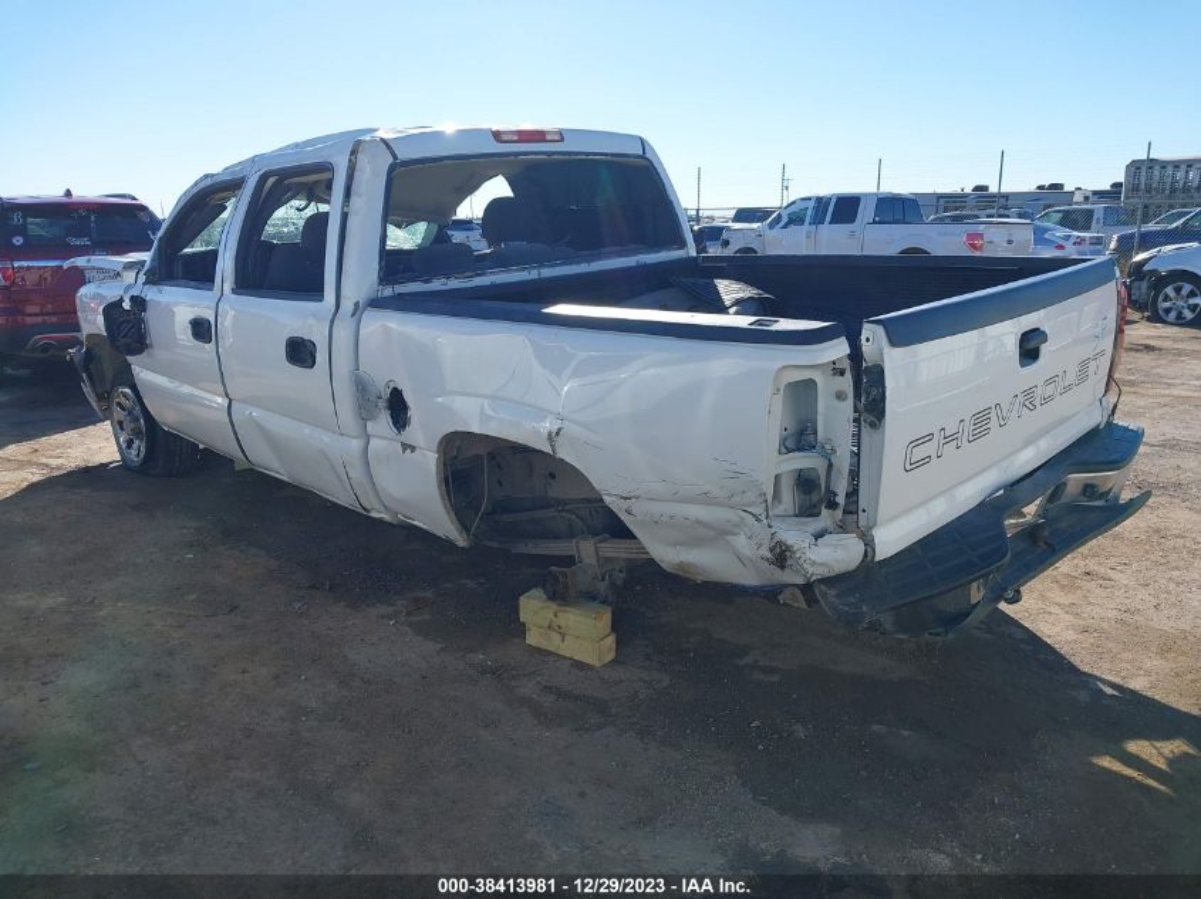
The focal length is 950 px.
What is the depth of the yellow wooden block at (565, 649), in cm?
387.9
